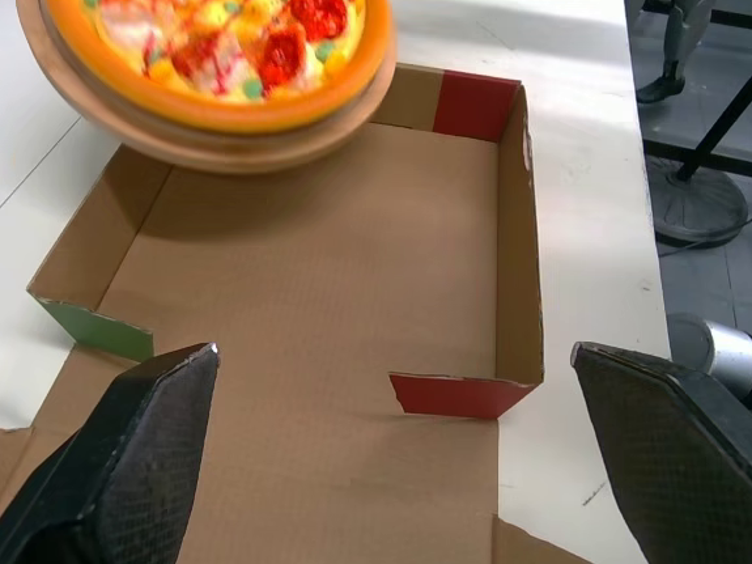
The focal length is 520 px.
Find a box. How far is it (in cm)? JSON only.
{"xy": [360, 283], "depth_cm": 26.7}
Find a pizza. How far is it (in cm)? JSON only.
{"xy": [229, 49], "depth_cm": 24.3}
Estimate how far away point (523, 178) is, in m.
0.273
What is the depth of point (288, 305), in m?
0.257
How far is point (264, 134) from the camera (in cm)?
23.7
